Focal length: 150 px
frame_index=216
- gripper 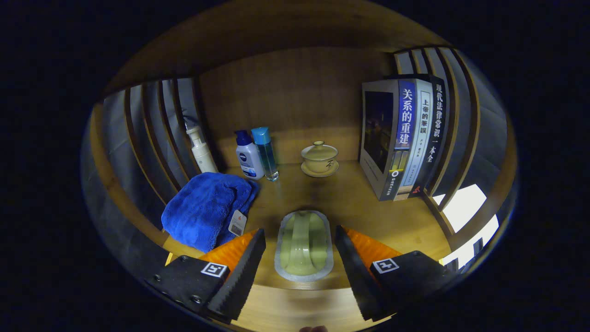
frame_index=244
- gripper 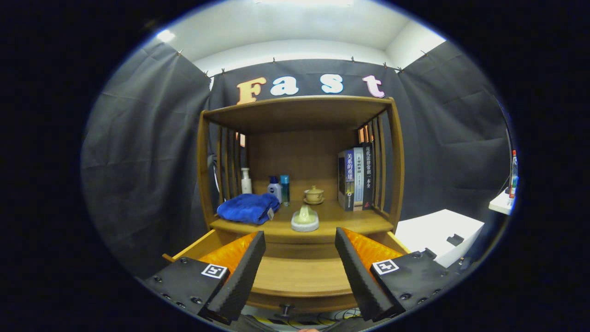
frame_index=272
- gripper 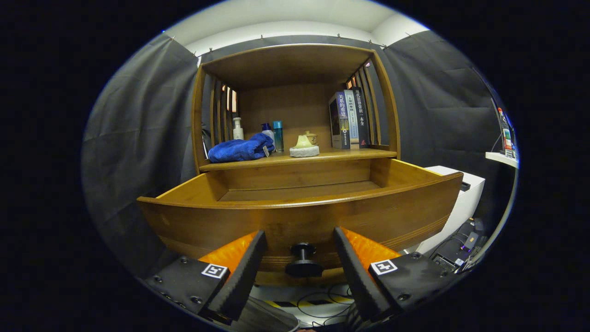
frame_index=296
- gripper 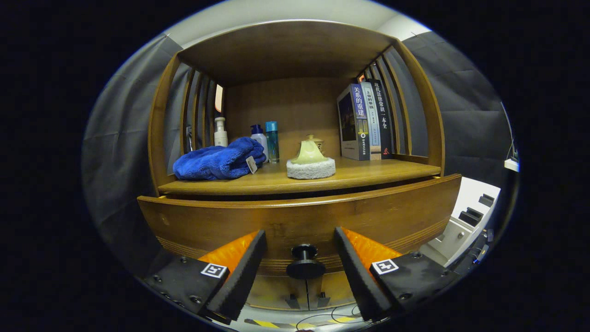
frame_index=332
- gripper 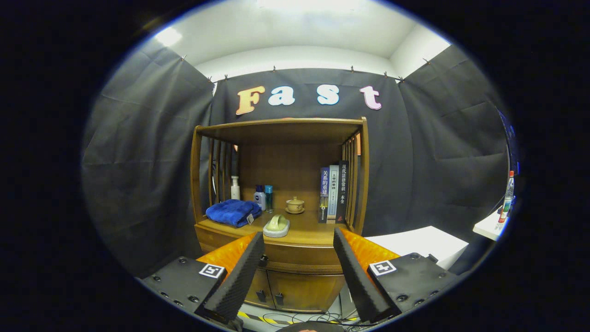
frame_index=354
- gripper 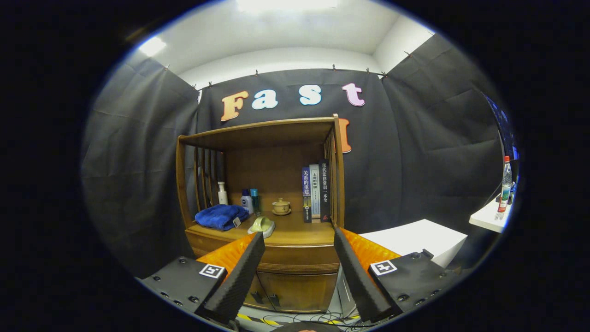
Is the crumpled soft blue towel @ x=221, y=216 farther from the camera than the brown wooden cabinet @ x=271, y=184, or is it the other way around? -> the brown wooden cabinet
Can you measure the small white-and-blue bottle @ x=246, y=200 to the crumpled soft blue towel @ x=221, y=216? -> 21.2 centimeters
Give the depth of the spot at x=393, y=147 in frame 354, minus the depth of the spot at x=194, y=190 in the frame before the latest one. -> 56.7 centimeters
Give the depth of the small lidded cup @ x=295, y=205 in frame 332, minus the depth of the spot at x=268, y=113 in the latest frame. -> -40.8 centimeters
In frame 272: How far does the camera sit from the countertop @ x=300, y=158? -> 36.0 centimeters
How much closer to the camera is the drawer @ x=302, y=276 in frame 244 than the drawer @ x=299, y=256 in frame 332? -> 7.8 centimeters
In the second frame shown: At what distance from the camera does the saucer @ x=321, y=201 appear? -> 64.2 centimeters
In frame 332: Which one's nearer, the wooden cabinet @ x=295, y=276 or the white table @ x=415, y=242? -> the wooden cabinet
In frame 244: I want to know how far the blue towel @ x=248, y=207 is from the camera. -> 44.8 centimeters
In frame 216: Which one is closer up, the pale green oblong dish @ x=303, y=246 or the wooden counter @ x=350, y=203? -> the pale green oblong dish
